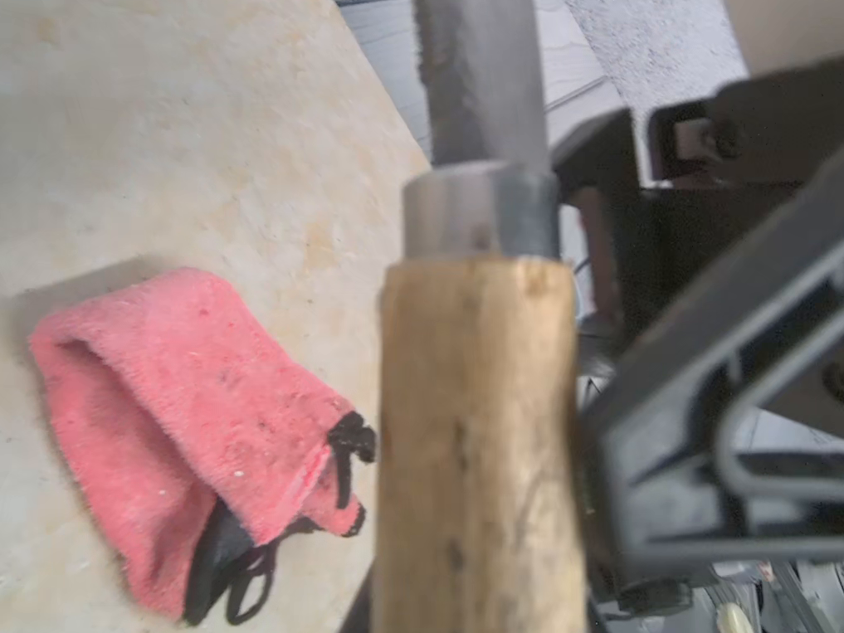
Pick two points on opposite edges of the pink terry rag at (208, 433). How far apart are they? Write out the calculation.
Real span: about 12.2 cm
Edges: (137, 286), (262, 544)
Apparent span = sqrt((262 - 137)^2 + (544 - 286)^2) = 287 px
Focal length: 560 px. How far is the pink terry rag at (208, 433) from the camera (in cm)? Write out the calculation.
Distance from the camera = focal length * real span / apparent span = 560 * 12.2 / 287 = 23.8 cm
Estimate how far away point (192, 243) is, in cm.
33.7
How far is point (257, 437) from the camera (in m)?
0.259
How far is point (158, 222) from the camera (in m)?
0.324
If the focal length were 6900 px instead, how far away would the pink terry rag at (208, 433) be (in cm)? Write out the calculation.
Distance from the camera = focal length * real span / apparent span = 6900 * 12.2 / 287 = 293.3 cm
